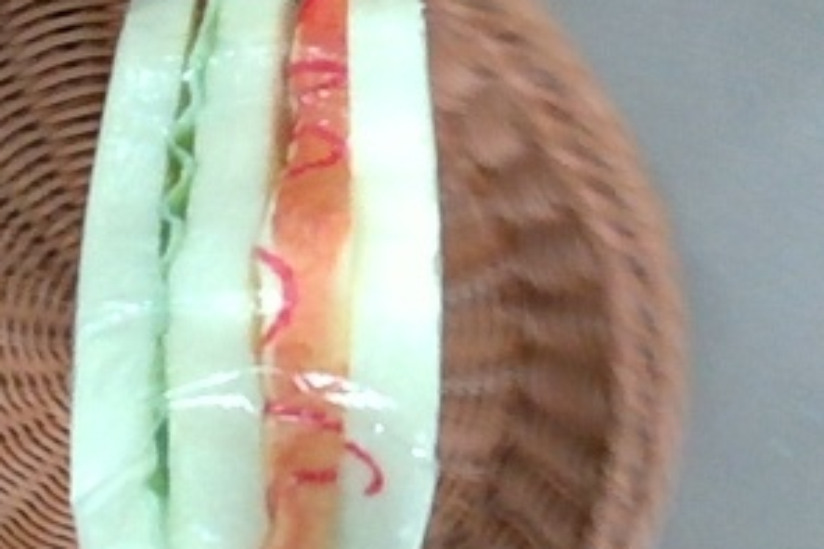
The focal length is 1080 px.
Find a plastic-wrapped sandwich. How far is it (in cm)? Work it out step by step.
Pixel: (260, 271)
Endpoints: (72, 430), (437, 440)
Size in the image = √((437 - 72)² + (440 - 430)²) = 365 px
Real size ≈ 4.5 cm
Distance = focal length × real size / size in the image = 1080 × 4.5 / 365 = 13.3 cm
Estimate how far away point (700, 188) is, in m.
0.310
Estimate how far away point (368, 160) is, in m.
0.143
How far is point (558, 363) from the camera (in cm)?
30.1
